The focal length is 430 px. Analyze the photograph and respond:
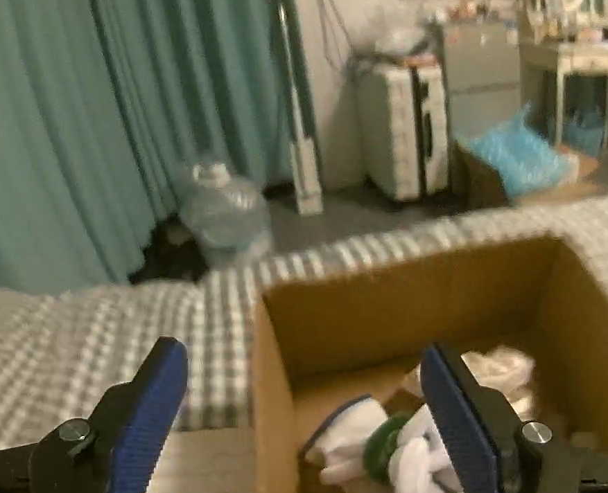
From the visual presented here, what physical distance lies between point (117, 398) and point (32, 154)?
123.0 cm

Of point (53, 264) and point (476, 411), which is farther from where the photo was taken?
point (53, 264)

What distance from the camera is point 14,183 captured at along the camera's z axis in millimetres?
923

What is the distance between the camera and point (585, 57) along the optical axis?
1.549 m

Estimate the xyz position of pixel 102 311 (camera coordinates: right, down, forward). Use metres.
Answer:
(-0.223, 0.073, 0.433)

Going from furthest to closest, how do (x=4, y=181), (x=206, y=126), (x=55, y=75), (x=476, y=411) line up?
(x=206, y=126), (x=55, y=75), (x=4, y=181), (x=476, y=411)

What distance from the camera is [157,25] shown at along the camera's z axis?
5.581ft

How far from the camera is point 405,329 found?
29.9 centimetres

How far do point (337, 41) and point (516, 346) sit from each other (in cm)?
184.3

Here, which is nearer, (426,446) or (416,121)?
(426,446)

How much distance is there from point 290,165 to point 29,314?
177.6 cm

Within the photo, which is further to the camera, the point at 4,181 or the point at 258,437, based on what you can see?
the point at 4,181

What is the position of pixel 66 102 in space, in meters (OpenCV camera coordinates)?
(-0.826, -0.501, 1.265)

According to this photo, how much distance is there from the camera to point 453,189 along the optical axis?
1.827 metres

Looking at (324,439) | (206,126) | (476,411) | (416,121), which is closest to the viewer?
(476,411)

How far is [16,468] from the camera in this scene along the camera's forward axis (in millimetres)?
62

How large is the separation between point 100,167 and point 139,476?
1.649m

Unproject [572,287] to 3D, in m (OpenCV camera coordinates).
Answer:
(0.187, 0.030, 0.254)

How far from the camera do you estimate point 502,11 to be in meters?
1.778

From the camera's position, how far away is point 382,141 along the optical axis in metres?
1.781

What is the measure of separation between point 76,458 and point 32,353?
409 millimetres

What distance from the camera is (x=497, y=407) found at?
0.081 m

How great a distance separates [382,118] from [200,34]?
93.3 centimetres
